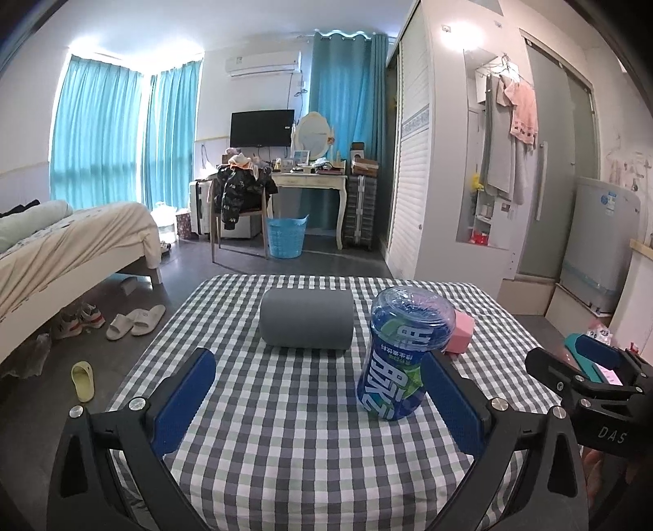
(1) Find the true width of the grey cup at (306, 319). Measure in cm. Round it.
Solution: 7cm.
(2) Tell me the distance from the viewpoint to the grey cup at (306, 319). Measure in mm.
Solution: 262mm.
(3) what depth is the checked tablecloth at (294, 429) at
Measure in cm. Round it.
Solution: 19cm.
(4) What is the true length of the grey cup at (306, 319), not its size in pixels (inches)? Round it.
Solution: 4in.
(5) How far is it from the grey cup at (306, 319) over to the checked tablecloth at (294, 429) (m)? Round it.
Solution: 0.11m.
